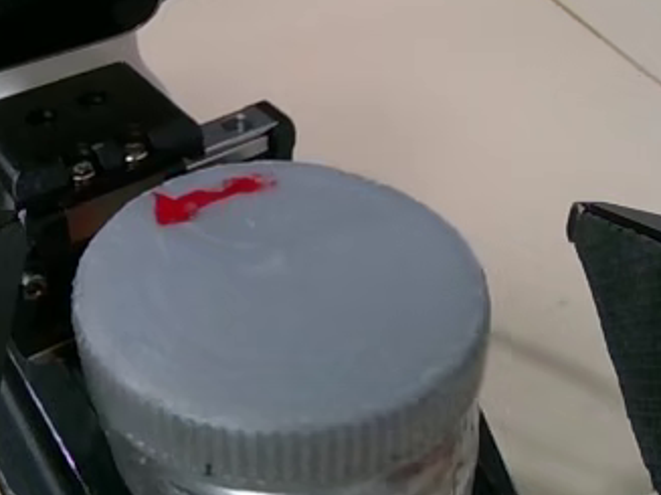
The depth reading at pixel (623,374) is 97 mm.
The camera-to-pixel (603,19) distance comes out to 474 mm.
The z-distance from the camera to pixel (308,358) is 76 mm.
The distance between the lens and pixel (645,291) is 90 mm.
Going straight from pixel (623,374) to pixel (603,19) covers 425 mm.
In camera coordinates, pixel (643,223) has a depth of 92 mm.
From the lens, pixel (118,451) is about 83 mm away.
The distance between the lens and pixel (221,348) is 76 mm.
